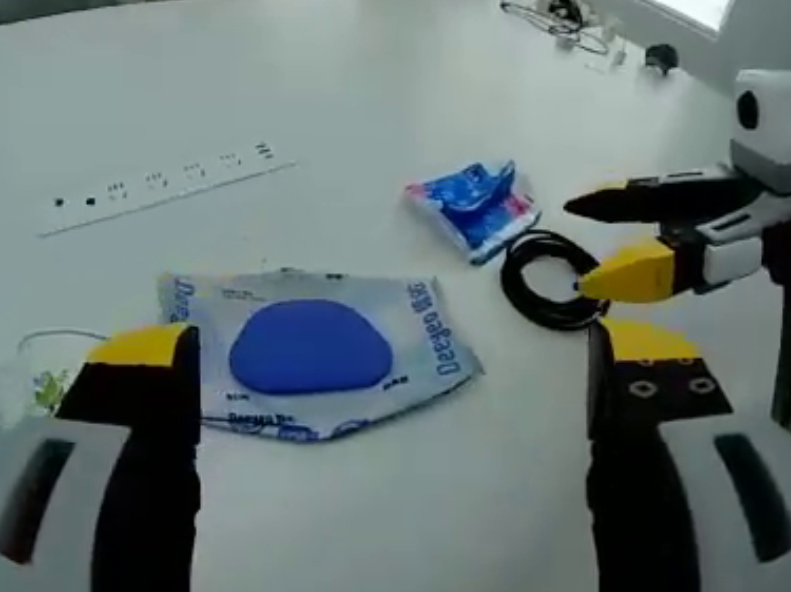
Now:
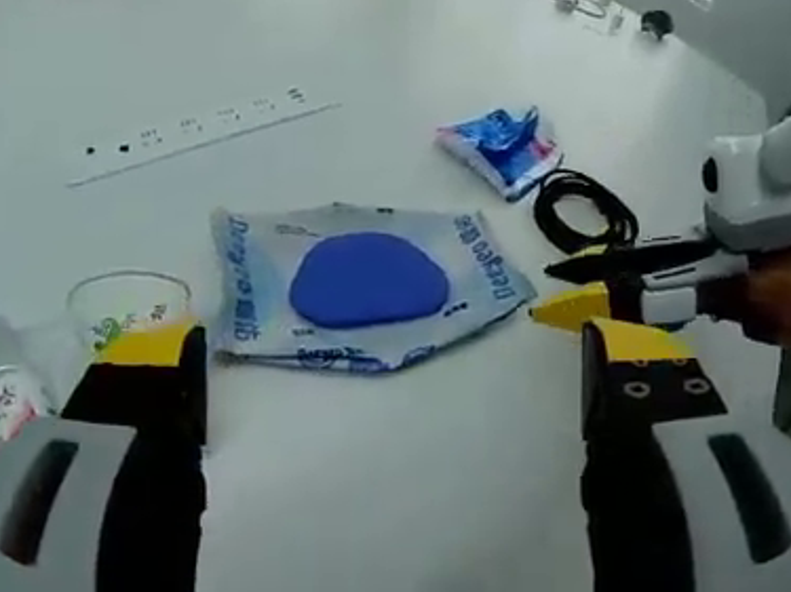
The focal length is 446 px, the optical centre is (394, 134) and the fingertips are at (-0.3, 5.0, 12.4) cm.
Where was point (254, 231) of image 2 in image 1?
[199, 294]
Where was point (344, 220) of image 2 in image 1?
[292, 286]
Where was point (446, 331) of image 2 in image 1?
[383, 405]
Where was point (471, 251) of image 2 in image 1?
[421, 321]
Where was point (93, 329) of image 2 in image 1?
[35, 381]
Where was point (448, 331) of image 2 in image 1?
[385, 405]
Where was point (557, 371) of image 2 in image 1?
[502, 449]
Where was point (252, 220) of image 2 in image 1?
[199, 282]
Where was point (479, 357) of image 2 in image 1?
[419, 430]
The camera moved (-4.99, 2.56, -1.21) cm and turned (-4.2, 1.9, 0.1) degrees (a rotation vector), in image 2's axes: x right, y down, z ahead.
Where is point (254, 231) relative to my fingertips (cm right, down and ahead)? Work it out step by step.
Same point in image 1: (199, 294)
Lens distortion: too large to triangulate
Depth: about 29.6 cm
Right of the camera: about -9.8 cm
Down from the camera: about 6.8 cm
Offset = (right, down, depth) - fingertips = (-9.8, 6.8, 29.6) - (-0.3, 5.0, 12.4) = (-9.5, 1.8, 17.2) cm
Would the fingertips close on that exact spot? no
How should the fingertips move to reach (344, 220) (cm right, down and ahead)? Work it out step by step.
Same point in image 1: (292, 286)
Lens distortion: too large to triangulate
Depth: about 33.2 cm
Right of the camera = (x - centre x) * depth / focal length = (344 - 394) * 33.2 / 446 = -3.7 cm
Down from the camera = (y - centre y) * depth / focal length = (220 - 134) * 33.2 / 446 = 6.4 cm
Offset = (right, down, depth) - fingertips = (-3.7, 6.4, 33.2) - (-0.3, 5.0, 12.4) = (-3.4, 1.4, 20.8) cm
Would the fingertips close on that exact spot? no
